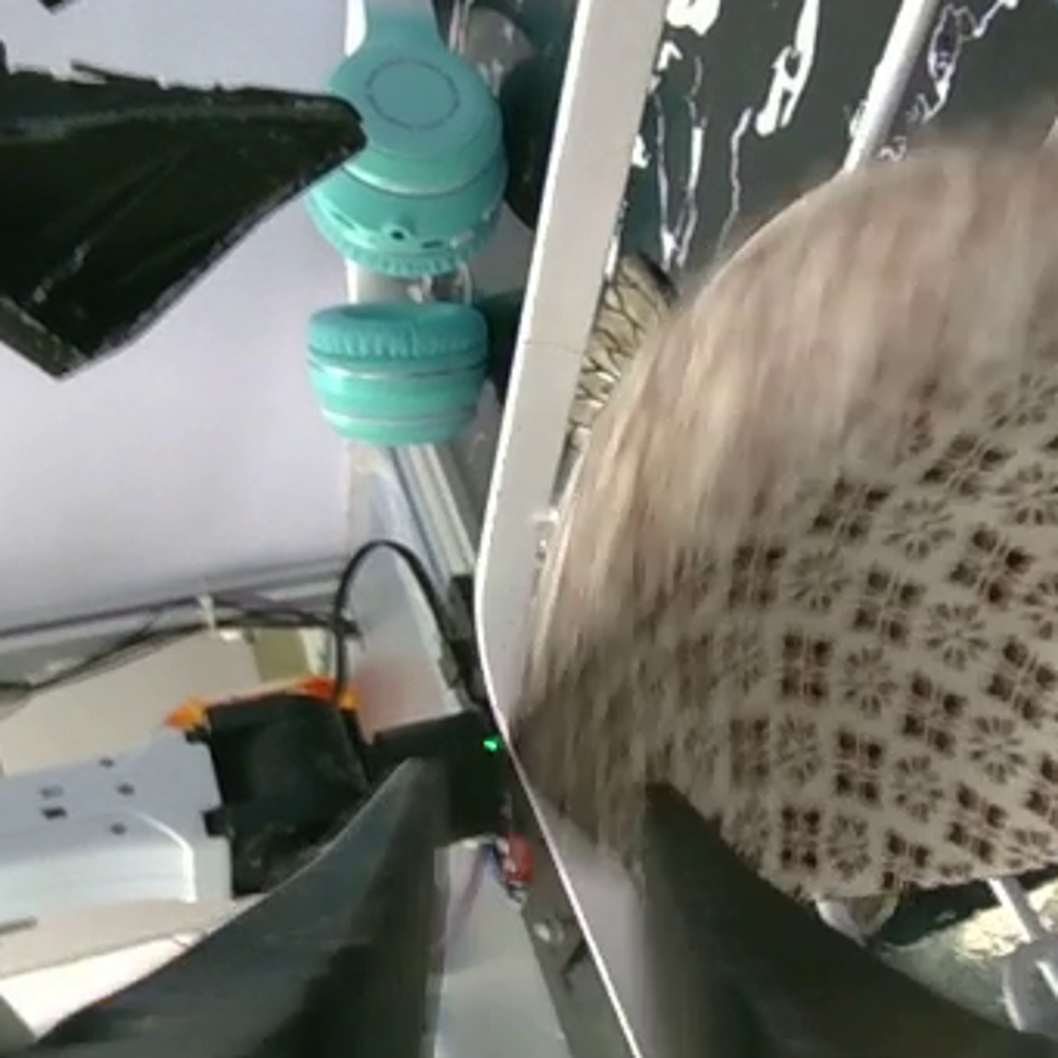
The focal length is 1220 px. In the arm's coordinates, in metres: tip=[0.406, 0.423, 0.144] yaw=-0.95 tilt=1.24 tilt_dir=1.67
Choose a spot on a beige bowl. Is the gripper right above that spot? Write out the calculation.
Beige bowl: pixel (1000, 578)
Going straight down, the gripper lands at: (814, 721)
Error right in the image ≈ 0.002 m
Error up in the image ≈ 0.017 m
Image right, in the arm's axes = (cos(yaw), sin(yaw)) = (cos(-0.95), sin(-0.95)) = (0.582, -0.813)
Image up, in the arm's axes = (-sin(yaw), cos(yaw)) = (0.813, 0.582)
Move = error right × image right + error up × image up = 0.002 × (0.582, -0.813) + 0.017 × (0.813, 0.582) = (0.015, 0.008) m
Goal = tip + move = (0.406, 0.423) + (0.015, 0.008) = (0.421, 0.431) m
Distance to move = √(0.015² + 0.008²) = 0.017 m
Lined up (within 0.02 m)? 0.017 < 0.02, so yes
